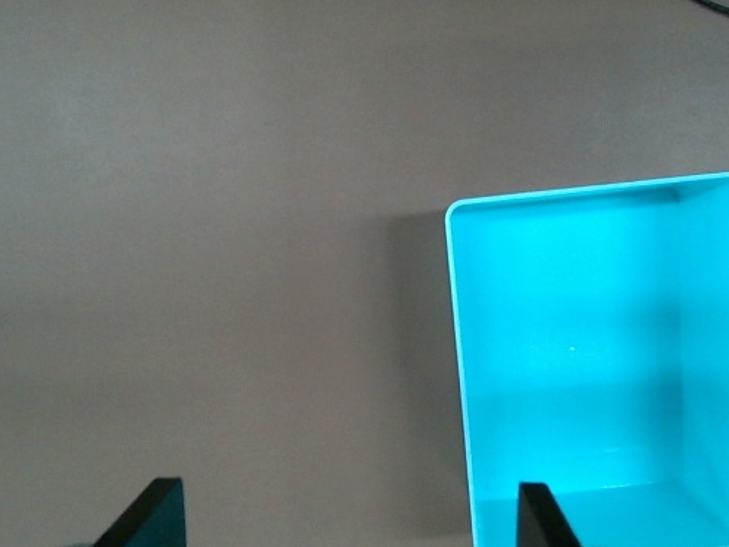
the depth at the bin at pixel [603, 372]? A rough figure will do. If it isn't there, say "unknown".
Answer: 53 centimeters
